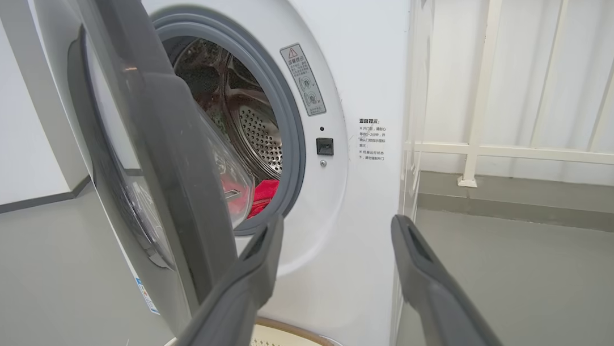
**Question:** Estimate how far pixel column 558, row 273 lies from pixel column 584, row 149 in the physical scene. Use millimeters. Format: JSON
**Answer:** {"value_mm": 561}

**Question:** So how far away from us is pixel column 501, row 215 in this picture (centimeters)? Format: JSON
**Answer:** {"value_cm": 96.9}

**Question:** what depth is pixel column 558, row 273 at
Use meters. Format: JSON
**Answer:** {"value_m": 0.686}

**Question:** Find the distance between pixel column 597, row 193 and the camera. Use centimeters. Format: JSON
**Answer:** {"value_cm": 93.9}

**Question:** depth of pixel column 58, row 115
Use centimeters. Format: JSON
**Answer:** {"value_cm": 161.8}

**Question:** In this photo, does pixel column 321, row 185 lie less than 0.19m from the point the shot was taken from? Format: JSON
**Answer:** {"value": false}

